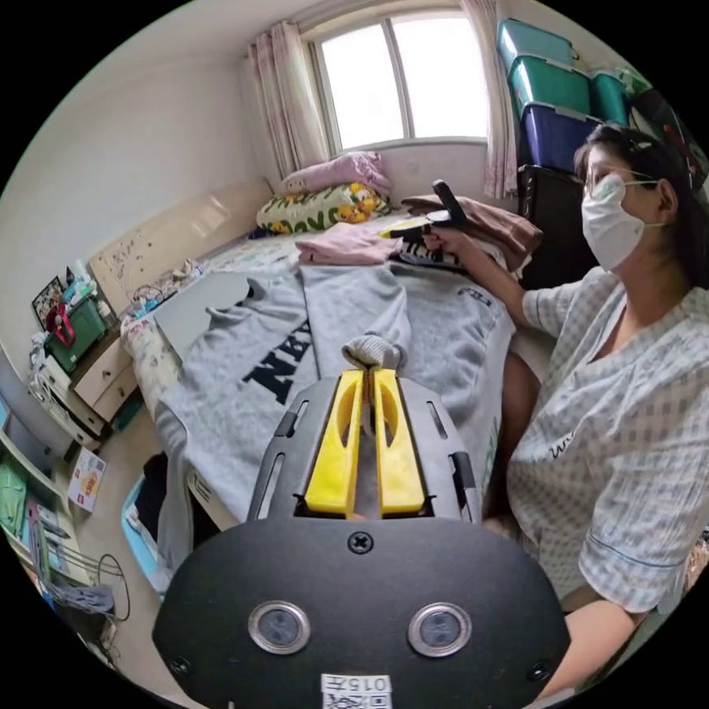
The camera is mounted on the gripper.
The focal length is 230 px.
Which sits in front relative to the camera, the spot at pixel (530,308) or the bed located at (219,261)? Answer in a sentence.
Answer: The closer one is the spot at pixel (530,308).
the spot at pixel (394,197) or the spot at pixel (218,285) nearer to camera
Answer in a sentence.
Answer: The spot at pixel (218,285) sits closer.
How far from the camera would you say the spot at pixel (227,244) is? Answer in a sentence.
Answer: It's about 230 cm away.
